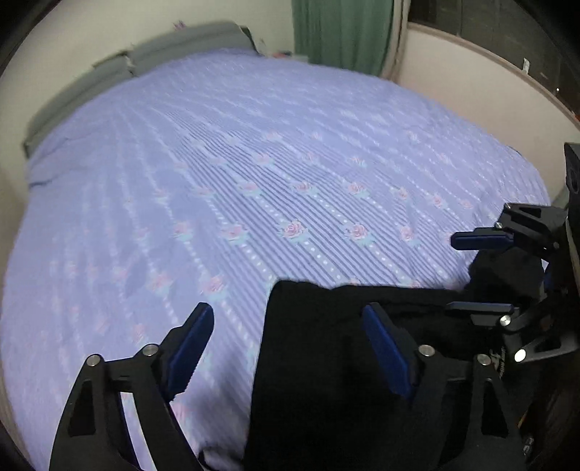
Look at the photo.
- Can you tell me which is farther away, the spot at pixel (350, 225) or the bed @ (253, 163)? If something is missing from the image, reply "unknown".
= bed @ (253, 163)
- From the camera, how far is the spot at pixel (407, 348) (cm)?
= 7.2
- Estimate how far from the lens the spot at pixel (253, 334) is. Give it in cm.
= 18.3
